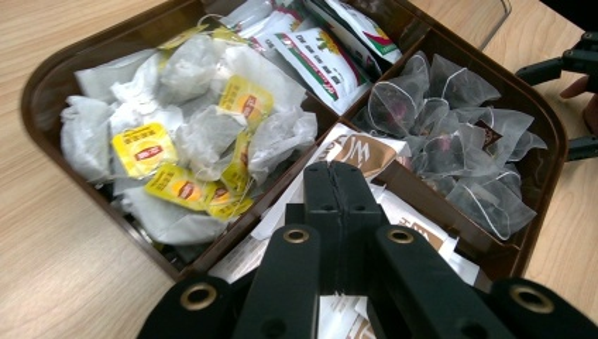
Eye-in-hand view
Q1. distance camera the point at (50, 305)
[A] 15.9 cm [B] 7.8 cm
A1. A

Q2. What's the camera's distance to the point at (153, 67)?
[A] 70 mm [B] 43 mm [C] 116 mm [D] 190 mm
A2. D

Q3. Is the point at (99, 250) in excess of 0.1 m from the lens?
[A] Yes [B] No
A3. A

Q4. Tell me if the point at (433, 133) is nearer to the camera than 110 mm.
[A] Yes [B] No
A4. B

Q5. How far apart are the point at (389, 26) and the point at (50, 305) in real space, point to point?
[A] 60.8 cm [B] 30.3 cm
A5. B

